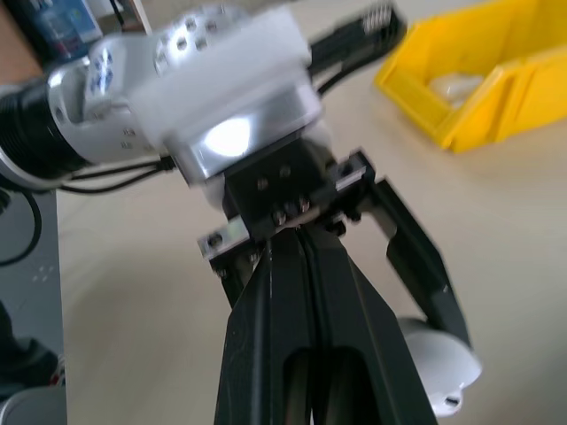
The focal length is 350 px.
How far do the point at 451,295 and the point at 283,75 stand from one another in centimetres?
9.8

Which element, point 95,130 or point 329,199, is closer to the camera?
point 329,199

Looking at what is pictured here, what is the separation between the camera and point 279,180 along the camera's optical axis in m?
0.116

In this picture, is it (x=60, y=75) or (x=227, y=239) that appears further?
(x=60, y=75)

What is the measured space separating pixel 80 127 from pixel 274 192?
0.126 m

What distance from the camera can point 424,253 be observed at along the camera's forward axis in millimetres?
130

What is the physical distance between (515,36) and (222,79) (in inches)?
16.26

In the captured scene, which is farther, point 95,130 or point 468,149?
point 468,149

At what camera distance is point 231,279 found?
0.134 meters

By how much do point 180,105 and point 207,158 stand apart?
0.059 ft

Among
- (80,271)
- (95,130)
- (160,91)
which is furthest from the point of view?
(80,271)

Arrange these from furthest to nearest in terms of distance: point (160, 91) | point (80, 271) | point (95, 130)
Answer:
point (80, 271), point (95, 130), point (160, 91)

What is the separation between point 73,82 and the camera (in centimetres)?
18.0

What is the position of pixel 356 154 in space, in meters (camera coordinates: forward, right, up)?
(0.137, 0.030, 0.022)

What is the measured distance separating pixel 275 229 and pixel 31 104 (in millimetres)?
162

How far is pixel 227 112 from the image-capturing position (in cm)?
10.7

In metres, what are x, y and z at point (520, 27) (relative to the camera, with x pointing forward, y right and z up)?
(0.369, 0.257, 0.195)

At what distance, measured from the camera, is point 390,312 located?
0.215 feet

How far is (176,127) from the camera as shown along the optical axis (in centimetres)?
10.6

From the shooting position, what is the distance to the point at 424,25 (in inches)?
13.29

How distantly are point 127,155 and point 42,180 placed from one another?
6.5 cm

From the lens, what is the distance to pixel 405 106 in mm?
325

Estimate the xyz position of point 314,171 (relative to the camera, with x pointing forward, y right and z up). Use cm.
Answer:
(11.8, 1.2, 1.3)
